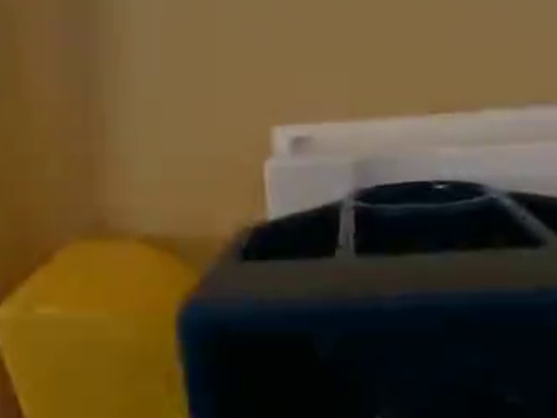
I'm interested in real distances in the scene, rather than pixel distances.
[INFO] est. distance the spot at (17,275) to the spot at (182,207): 2.4 centimeters
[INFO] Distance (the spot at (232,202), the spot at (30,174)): 2.8 centimeters
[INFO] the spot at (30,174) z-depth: 8.9 centimeters
